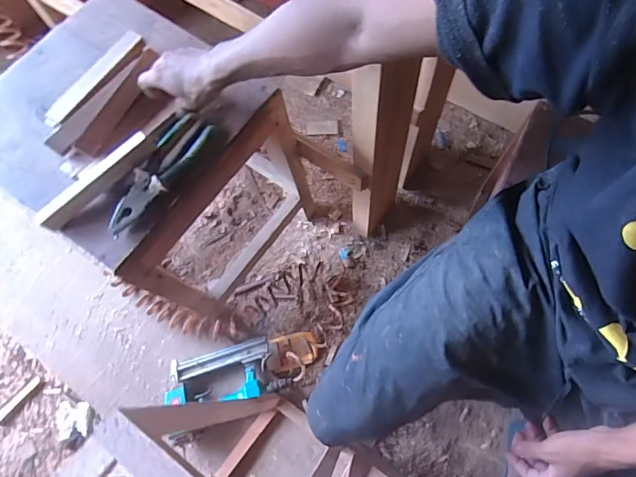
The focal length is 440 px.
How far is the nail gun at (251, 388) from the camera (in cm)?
93.5
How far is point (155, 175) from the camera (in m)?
0.584
